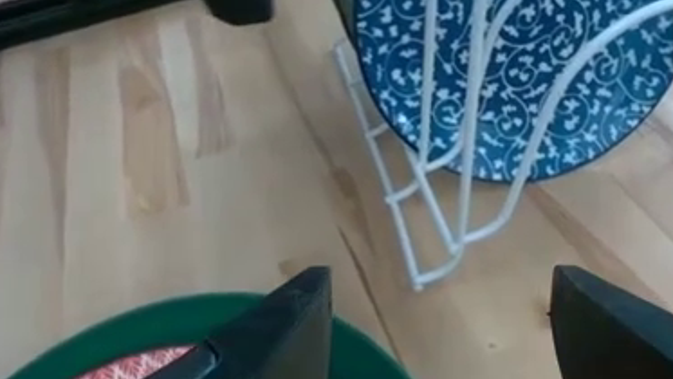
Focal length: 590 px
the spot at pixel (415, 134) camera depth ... 0.36 m
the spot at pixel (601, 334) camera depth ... 0.08 m
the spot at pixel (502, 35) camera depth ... 0.35 m
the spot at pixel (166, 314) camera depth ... 0.32 m
